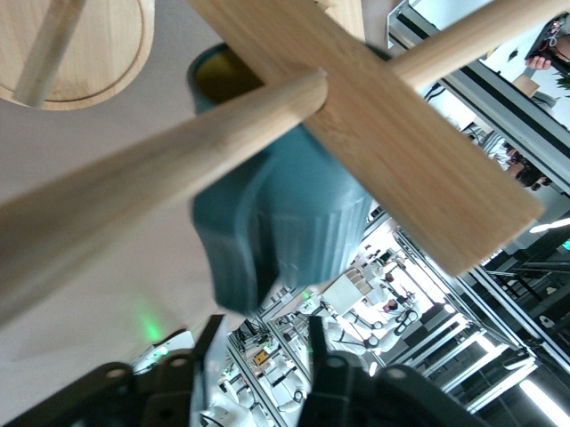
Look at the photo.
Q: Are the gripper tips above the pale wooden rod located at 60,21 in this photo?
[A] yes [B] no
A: [B]
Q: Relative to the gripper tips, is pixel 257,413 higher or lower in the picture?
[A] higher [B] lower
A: [B]
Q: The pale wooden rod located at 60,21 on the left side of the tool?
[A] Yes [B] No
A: [A]
